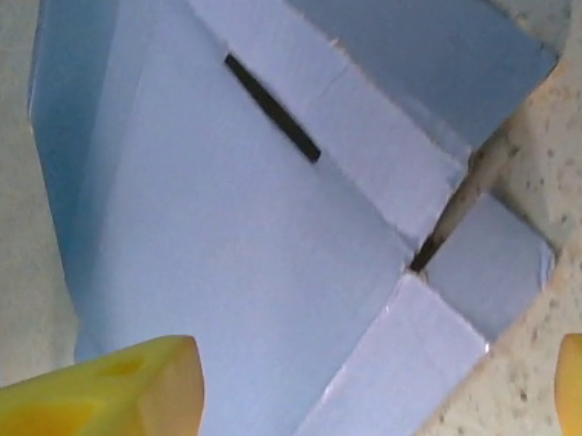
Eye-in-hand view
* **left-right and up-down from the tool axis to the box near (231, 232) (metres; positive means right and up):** [-0.049, -0.045]
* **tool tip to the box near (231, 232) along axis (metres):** 0.102
